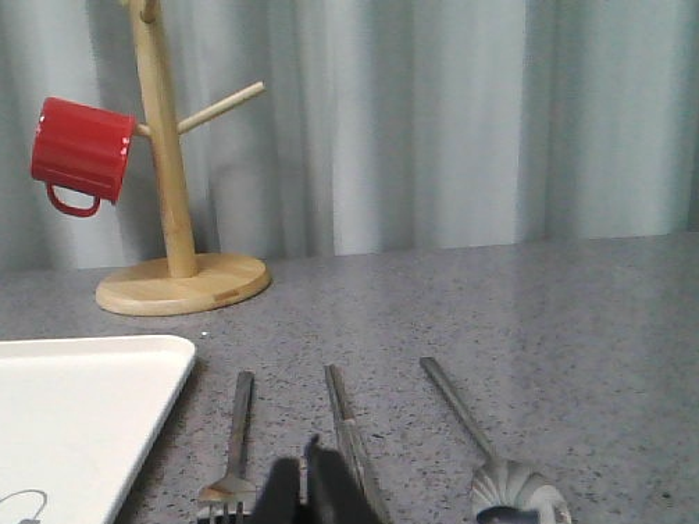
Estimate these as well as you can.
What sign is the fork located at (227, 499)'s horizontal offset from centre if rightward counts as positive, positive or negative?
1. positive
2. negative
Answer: 2.
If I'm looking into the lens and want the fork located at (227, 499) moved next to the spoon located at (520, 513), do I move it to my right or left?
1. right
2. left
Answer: 2.
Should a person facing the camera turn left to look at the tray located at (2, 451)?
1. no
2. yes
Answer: 1.
